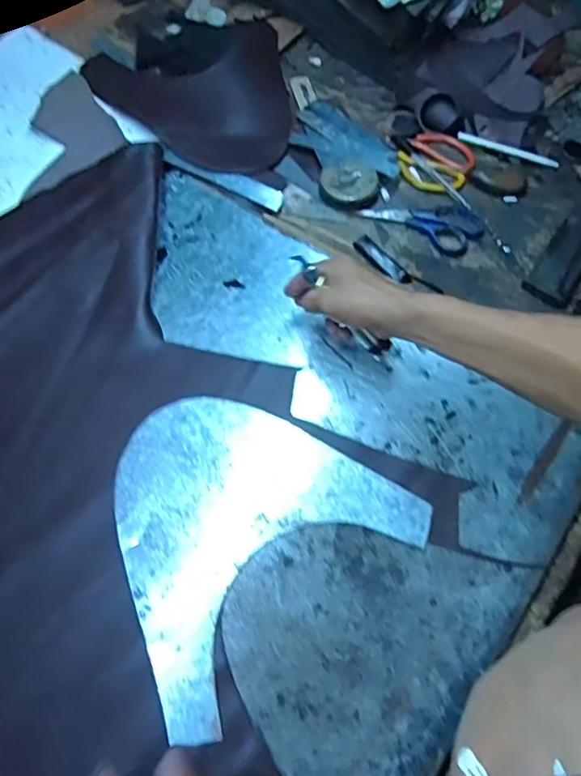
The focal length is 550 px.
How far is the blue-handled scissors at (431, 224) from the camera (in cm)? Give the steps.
Edges: (361, 210), (461, 256)
Physical size across the view ~ 14.2 cm
Size in the image = sqrt((461 - 361)**2 + (256 - 210)**2) = 110 px
Depth = focal length * physical size / size in the image = 550 * 14.2 / 110 = 71.0 cm
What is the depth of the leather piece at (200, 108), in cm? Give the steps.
Edges: (92, 92), (288, 92)
Physical size across the view ~ 27.5 cm
Size in the image = 288 - 92 = 196 px
Depth = focal length * physical size / size in the image = 550 * 27.5 / 196 = 77.2 cm
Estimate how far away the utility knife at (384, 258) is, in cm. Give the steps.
Edges: (356, 240), (407, 284)
Physical size across the view ~ 8.6 cm
Size in the image = sqrt((407 - 356)**2 + (284 - 240)**2) = 67 px
Depth = focal length * physical size / size in the image = 550 * 8.6 / 67 = 70.6 cm
